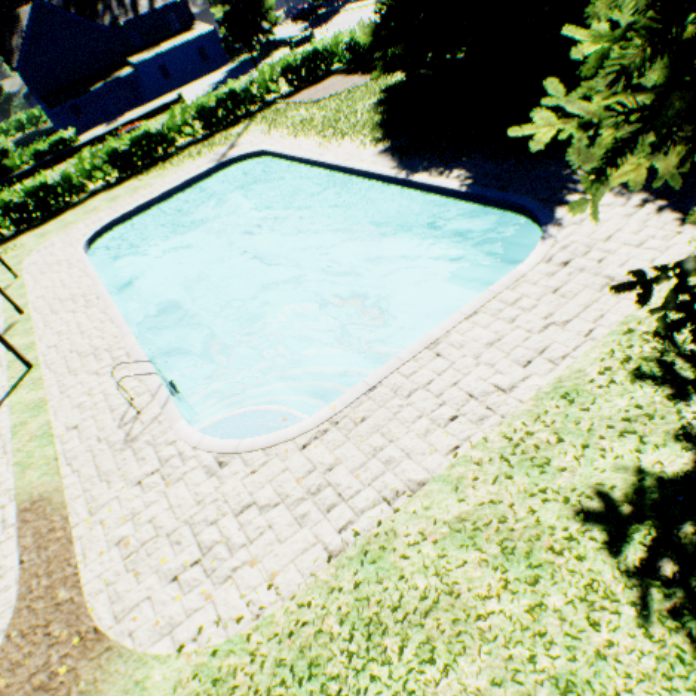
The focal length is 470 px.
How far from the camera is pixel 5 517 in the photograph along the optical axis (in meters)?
9.42

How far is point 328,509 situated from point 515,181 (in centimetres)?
1064

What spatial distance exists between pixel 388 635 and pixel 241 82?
33.9 m

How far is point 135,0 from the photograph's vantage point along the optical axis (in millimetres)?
58260

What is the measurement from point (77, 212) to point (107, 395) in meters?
19.7

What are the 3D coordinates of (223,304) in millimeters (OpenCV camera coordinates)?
(-4903, -1623, 19129)

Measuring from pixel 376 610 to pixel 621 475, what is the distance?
3.66m

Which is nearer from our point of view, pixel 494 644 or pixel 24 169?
pixel 494 644

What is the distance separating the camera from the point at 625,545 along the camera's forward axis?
5.40m

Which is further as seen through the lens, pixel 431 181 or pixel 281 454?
pixel 431 181

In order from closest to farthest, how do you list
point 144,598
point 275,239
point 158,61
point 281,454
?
point 144,598 < point 281,454 < point 275,239 < point 158,61

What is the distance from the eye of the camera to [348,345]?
13.8m

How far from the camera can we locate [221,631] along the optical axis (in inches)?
242

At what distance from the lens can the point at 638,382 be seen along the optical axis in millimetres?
7119

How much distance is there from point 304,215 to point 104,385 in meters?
14.6

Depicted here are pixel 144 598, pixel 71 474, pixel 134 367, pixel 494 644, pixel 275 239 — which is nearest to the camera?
pixel 494 644

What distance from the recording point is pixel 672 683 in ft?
14.1

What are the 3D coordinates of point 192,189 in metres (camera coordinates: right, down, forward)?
(-7.88, -7.94, 25.15)

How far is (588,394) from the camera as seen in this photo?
23.8 ft

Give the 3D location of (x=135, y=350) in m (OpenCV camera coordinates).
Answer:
(-5.66, 0.13, 12.89)

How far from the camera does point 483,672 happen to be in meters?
4.86

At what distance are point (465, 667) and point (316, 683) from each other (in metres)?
1.76
